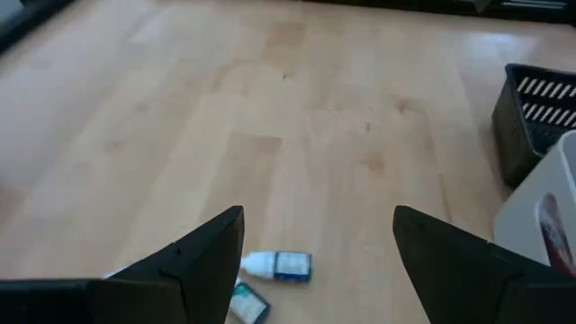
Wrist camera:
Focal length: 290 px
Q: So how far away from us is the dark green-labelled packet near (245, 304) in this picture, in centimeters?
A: I'd say 17.0 centimeters.
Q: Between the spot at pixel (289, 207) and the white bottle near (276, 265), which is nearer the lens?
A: The closer one is the white bottle near (276, 265).
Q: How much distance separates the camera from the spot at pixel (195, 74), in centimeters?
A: Its depth is about 32.9 centimeters.
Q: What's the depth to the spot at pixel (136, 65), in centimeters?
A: Estimated at 33.7 centimeters.
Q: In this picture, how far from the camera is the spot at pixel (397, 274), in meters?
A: Close to 0.199 meters.
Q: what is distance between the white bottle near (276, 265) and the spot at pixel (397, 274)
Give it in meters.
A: Looks like 0.084 meters.
